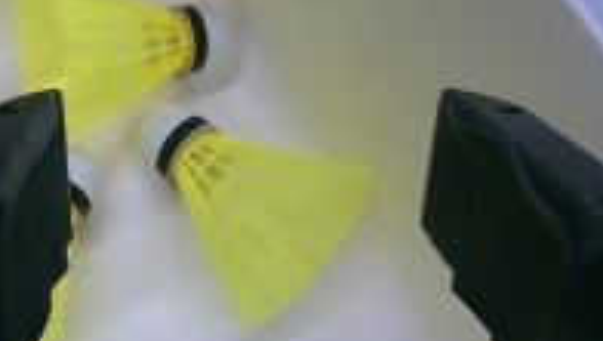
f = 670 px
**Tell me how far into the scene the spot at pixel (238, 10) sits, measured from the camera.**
About 0.259 m from the camera.

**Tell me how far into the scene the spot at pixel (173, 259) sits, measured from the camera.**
About 0.249 m from the camera.

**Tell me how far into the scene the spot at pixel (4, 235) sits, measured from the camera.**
About 0.074 m from the camera.

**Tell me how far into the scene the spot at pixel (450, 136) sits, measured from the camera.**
About 0.103 m from the camera.

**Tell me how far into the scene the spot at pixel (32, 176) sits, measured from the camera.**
About 0.084 m from the camera.

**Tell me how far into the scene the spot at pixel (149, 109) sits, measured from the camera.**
About 0.260 m from the camera.

